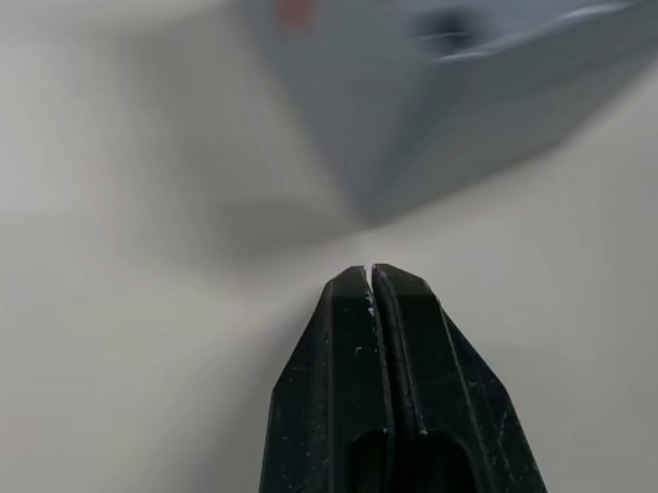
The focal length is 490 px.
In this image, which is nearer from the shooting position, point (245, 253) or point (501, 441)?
point (501, 441)

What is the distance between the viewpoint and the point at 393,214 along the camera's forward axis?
0.110 m

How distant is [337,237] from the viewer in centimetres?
11.3

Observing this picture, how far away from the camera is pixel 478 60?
0.069m

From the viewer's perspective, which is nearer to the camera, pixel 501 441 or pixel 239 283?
pixel 501 441

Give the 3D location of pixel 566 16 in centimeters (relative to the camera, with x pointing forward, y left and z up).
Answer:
(7.1, -3.5, 3.4)

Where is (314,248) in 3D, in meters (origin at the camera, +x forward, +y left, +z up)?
(0.112, 0.003, 0.000)

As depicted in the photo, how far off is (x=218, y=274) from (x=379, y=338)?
4.7 cm

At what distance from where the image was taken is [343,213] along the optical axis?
0.375 ft

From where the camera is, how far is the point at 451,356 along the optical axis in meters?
0.067

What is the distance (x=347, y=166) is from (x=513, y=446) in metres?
0.063

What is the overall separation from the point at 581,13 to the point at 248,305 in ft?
0.258

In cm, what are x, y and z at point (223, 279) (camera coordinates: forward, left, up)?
(10.5, 2.3, -0.7)

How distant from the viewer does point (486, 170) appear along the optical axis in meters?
0.113

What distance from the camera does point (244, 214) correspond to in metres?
0.112

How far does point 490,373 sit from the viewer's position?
66 mm

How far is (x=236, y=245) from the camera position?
108mm

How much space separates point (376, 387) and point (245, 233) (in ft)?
0.189
